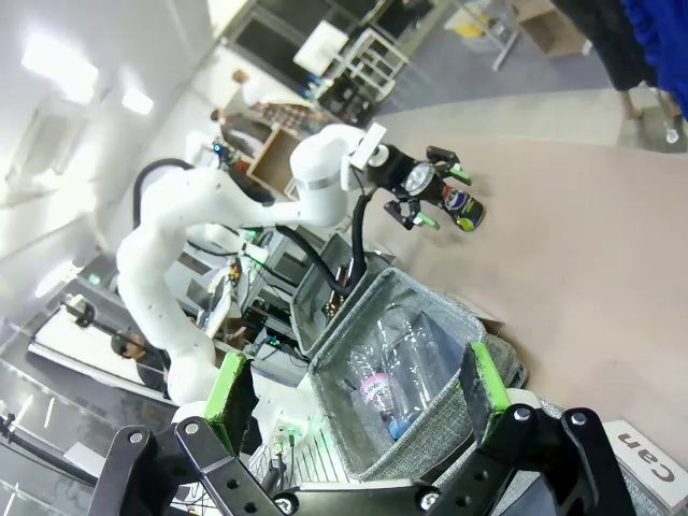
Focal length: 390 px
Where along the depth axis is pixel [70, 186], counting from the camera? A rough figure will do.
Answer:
approximately 124 in
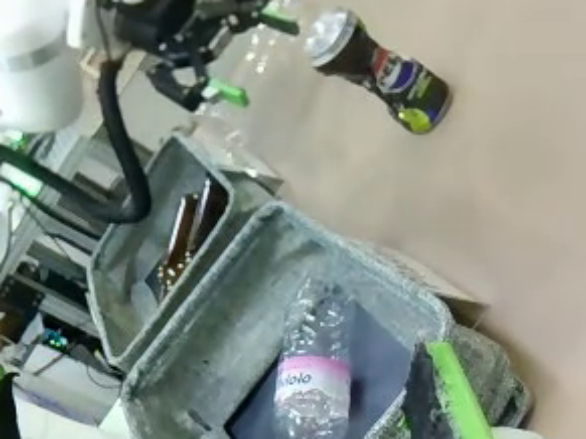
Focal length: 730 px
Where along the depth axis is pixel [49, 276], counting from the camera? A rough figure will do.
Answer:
approximately 92 in
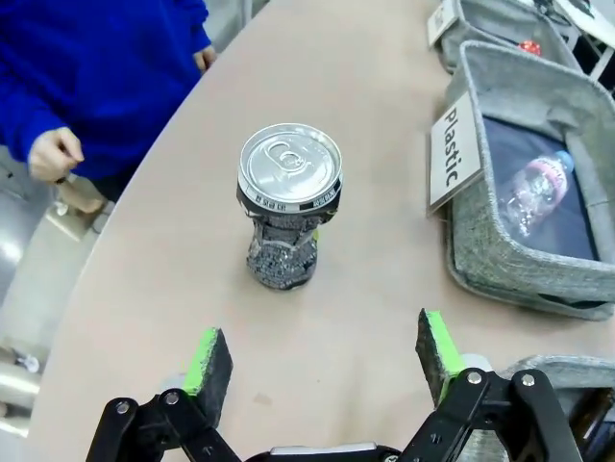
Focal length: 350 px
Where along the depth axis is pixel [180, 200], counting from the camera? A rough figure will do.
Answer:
approximately 12 in
